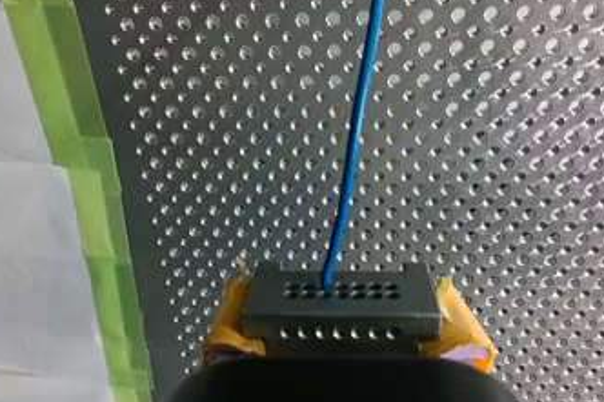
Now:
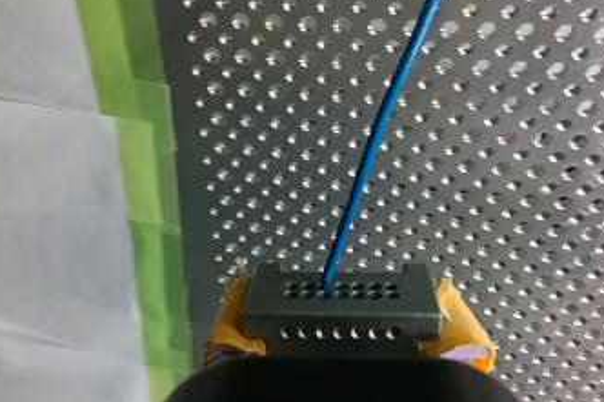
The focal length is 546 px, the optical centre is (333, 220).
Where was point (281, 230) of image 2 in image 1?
[219, 253]
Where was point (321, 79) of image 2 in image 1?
[240, 124]
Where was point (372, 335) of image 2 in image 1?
moved
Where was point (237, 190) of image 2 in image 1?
[178, 221]
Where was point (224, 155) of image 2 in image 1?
[164, 193]
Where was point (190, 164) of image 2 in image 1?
[135, 204]
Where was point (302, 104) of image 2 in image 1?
[226, 147]
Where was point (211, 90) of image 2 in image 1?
[147, 139]
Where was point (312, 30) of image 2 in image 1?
[226, 87]
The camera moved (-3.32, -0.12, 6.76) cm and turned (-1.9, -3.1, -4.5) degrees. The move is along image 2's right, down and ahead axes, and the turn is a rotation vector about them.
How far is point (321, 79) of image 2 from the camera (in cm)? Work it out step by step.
Same point in image 1: (240, 124)
Lens distortion: small
Corrected for the turn = (240, 124) rotated by (1.9, 3.1, 4.5) degrees = (278, 100)
Disparity in x = 278 − 321 = -43 px
Pixels from centre = 278 − 333 = -55 px
Depth = (focal length × move right − pixels from centre × move ahead) ÷ disparity = (546 × (-3.32) − (-55) × 6.76) ÷ (-43) = (-1812.72 − (-371.8)) ÷ (-43) = -1440.92 ÷ (-43) = 33.5 cm
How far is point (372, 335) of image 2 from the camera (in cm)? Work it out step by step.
Same point in image 1: it moved, so can't triangulate
Depth ≈ 12.3 cm
